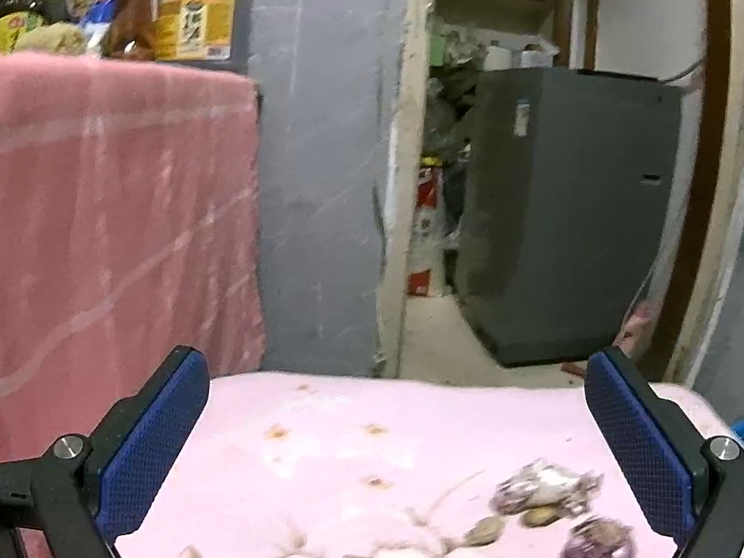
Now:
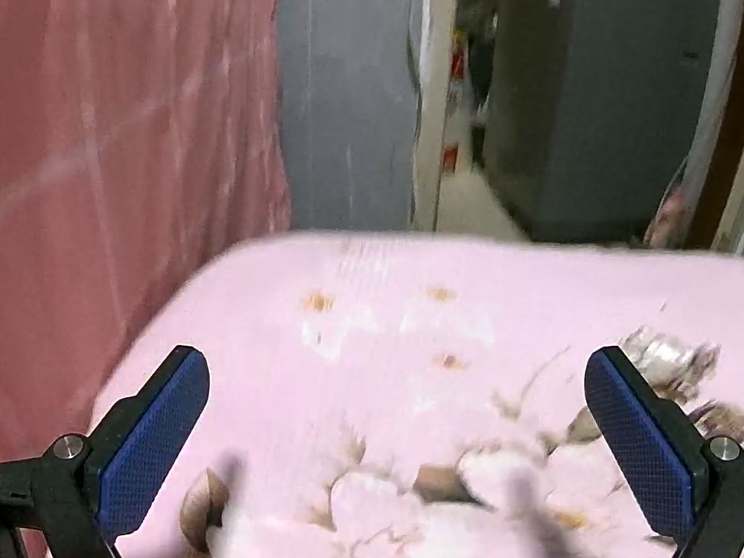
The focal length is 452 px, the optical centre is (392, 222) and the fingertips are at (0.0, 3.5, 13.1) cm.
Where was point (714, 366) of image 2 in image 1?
[599, 489]
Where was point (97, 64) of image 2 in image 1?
[111, 237]
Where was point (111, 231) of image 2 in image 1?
[118, 363]
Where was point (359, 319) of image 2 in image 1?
[307, 447]
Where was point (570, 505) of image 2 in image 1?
out of view
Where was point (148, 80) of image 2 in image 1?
[148, 243]
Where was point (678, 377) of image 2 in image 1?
[566, 497]
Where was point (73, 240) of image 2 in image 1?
[91, 370]
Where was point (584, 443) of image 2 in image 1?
[477, 546]
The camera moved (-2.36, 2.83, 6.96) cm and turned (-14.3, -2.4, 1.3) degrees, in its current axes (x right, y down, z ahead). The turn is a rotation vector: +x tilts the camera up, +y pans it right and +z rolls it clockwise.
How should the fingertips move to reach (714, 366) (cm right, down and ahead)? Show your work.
Same point in image 1: (599, 489)
Lens distortion: too large to triangulate
Estimated depth ~ 17.7 cm
Right of the camera ~ 16.3 cm
Down from the camera ~ 7.3 cm
Offset = (right, down, depth) - fingertips = (16.3, 7.3, 17.7) - (0.0, 3.5, 13.1) = (16.3, 3.8, 4.6) cm
Between the fingers? no
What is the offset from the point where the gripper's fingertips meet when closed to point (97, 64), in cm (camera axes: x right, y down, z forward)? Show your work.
Same point in image 1: (111, 237)
Lens distortion: too large to triangulate
Estimated depth ~ 17.1 cm
Right of the camera ~ -14.0 cm
Down from the camera ~ -7.5 cm
Offset = (right, down, depth) - fingertips = (-14.0, -7.5, 17.1) - (0.0, 3.5, 13.1) = (-14.0, -11.0, 4.0) cm
Between the fingers? no
